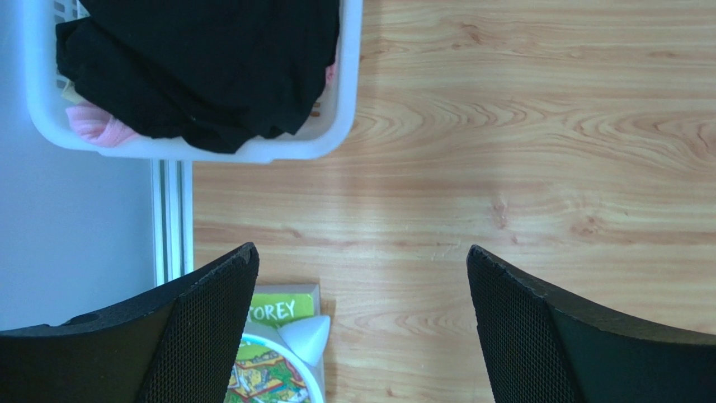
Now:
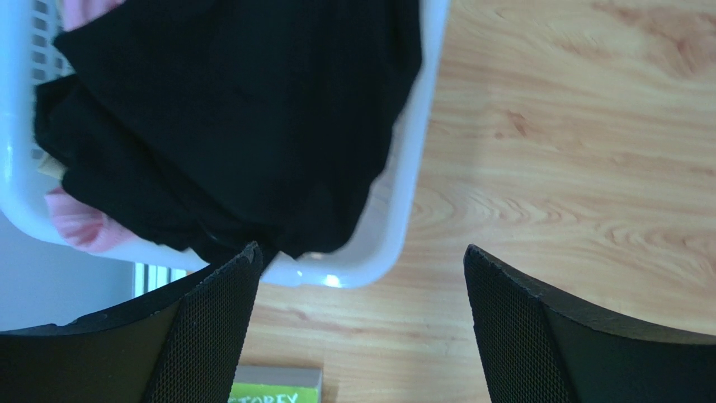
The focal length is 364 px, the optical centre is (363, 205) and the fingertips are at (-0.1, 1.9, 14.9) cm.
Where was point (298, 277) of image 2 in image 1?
[270, 153]
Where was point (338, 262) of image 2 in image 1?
[303, 138]
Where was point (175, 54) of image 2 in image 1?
out of view
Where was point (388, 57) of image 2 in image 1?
out of view
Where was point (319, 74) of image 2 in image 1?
out of view
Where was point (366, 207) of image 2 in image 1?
[322, 92]
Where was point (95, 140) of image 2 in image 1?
[100, 54]
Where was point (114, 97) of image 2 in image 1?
[114, 20]
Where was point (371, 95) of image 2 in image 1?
out of view
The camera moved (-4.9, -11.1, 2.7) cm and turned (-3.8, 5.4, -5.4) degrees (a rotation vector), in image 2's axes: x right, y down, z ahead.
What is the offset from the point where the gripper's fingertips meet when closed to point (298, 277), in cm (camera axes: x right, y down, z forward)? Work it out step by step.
In image 1: (270, 153)
Lens distortion: small
Without the rotation = (270, 153) rotated by (3.8, -5.4, 5.4) degrees = (238, 116)
Shift in y = 116 - 277 = -161 px
Pixels from centre = 116 - 205 = -89 px
Depth = (focal length * move down - pixels from centre * move ahead) / shift = (364 * (-11.1) - (-89) * 2.7) / (-161) = (-4040.4 - (-240.3)) / (-161) = -3800.1 / (-161) = 23.6 cm
Right of the camera = (x - centre x) * depth / focal length = (298 - 363) * 23.6 / 364 = -4.2 cm
Down from the camera = (y - centre y) * depth / focal length = (277 - 205) * 23.6 / 364 = 4.7 cm
From the fingertips = (right, down, depth) - fingertips = (-4.2, 4.7, 23.6) - (-0.1, 1.9, 14.9) = (-4.1, 2.8, 8.7) cm
Would closing now pinch that exact spot? no
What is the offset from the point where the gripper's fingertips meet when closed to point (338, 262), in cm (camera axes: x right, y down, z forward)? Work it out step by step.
In image 1: (303, 138)
Lens distortion: small
Without the rotation = (303, 138) rotated by (3.8, -5.4, 5.4) degrees = (274, 104)
Shift in y = 104 - 262 = -158 px
Pixels from centre = 104 - 205 = -101 px
Depth = (focal length * move down - pixels from centre * move ahead) / shift = (364 * (-11.1) - (-101) * 2.7) / (-158) = (-4040.4 - (-272.7)) / (-158) = -3767.7 / (-158) = 23.8 cm
Right of the camera = (x - centre x) * depth / focal length = (338 - 363) * 23.8 / 364 = -1.6 cm
Down from the camera = (y - centre y) * depth / focal length = (262 - 205) * 23.8 / 364 = 3.7 cm
From the fingertips = (right, down, depth) - fingertips = (-1.6, 3.7, 23.8) - (-0.1, 1.9, 14.9) = (-1.5, 1.8, 8.9) cm
Would closing now pinch that exact spot? no
